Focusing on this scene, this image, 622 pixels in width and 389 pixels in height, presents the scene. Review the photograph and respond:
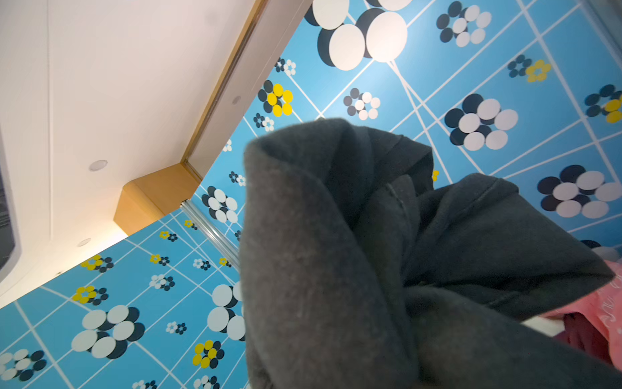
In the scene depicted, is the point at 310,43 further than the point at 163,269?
No

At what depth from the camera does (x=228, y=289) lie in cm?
94.3

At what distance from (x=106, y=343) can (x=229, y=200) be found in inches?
19.76

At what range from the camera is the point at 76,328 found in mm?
660

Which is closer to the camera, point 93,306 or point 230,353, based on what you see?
point 93,306

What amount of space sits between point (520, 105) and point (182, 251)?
43.79 inches

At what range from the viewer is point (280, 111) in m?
0.676

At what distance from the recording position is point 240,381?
0.812m

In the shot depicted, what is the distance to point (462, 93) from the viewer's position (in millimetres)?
468

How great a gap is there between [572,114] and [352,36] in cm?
48.1

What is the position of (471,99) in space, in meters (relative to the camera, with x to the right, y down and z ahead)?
(0.355, -0.198, 0.466)

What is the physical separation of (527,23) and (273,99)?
590 millimetres

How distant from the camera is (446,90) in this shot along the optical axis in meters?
0.480

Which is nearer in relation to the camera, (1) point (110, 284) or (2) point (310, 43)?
(2) point (310, 43)

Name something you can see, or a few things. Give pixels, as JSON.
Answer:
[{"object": "cloth", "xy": [319, 254]}]

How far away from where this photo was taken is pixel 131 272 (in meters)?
0.787

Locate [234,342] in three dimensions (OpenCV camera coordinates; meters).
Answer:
(-0.278, 0.512, 0.862)

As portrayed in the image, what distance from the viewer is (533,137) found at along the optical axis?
0.444 meters
